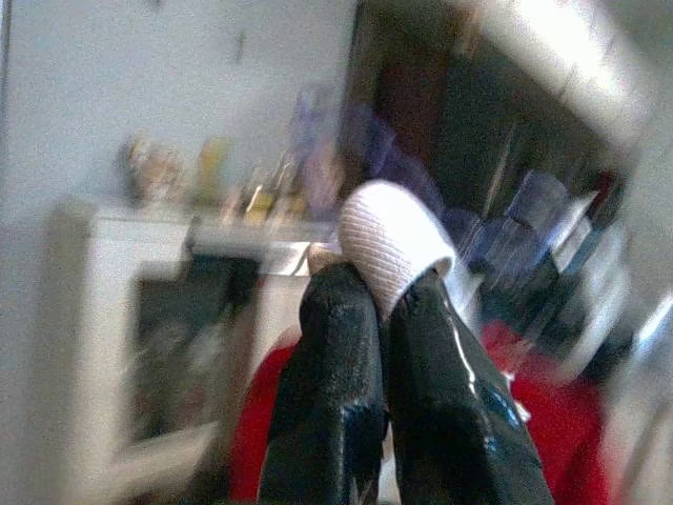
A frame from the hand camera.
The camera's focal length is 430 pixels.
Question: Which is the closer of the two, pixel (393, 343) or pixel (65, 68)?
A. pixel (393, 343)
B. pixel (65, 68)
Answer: A.

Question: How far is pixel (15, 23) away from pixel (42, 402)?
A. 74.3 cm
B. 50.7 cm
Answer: A.

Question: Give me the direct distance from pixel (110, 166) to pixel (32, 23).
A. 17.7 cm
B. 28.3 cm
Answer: B.

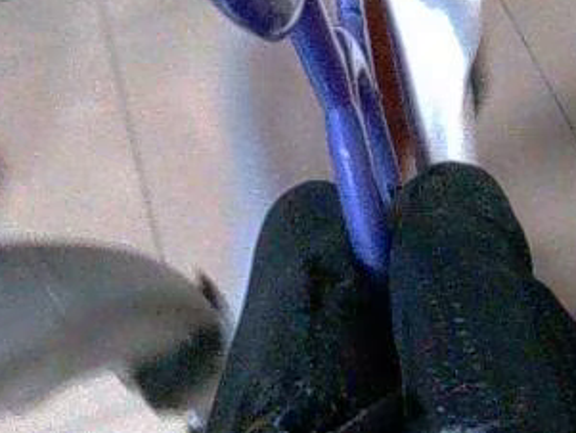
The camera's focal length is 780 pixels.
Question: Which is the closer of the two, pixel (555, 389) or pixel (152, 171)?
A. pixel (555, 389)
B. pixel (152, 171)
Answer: A.

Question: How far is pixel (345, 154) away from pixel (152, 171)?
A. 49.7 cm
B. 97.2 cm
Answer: B.

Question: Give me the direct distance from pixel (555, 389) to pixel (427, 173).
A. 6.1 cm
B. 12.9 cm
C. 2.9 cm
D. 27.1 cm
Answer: C.

